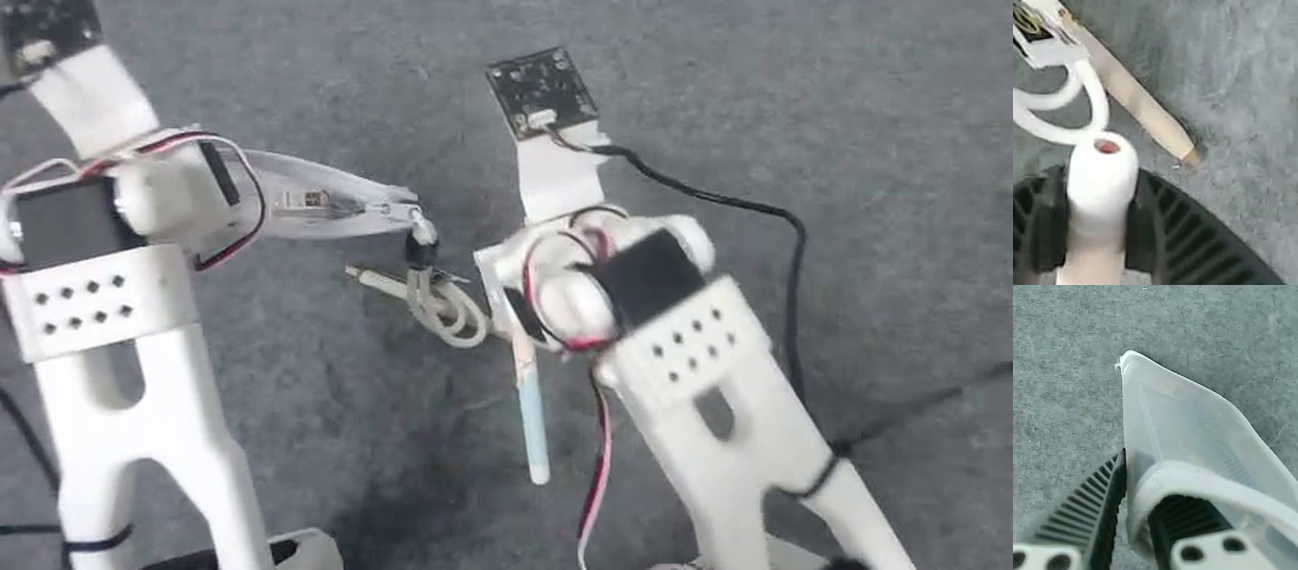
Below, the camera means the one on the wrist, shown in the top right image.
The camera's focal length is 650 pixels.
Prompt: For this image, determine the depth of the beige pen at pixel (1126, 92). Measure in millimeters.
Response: 249

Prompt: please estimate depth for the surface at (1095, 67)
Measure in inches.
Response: 9.8

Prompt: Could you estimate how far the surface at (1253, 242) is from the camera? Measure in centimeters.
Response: 25.2

